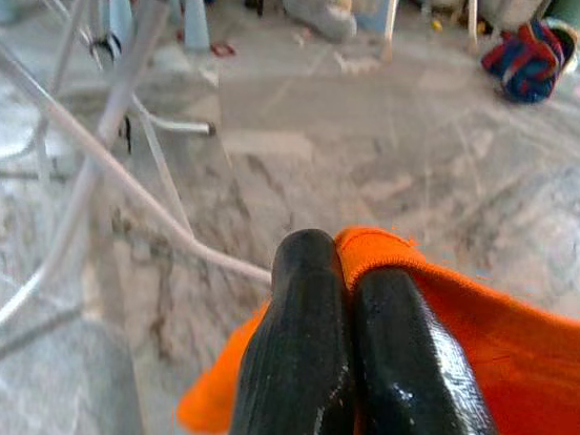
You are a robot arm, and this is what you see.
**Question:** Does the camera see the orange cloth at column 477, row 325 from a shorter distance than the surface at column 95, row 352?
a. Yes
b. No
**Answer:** a. Yes

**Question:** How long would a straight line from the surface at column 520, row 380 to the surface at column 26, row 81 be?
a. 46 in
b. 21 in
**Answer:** b. 21 in

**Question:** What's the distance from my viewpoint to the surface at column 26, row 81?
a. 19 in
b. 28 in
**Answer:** a. 19 in

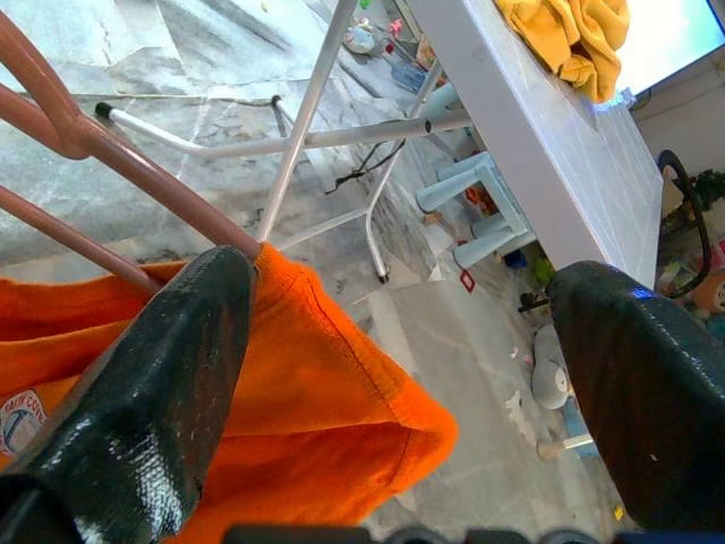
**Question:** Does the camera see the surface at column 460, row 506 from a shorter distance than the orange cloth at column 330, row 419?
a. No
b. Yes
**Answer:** a. No

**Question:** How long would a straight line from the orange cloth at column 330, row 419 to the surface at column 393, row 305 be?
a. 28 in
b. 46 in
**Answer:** b. 46 in

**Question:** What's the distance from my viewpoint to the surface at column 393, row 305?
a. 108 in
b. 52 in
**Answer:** b. 52 in

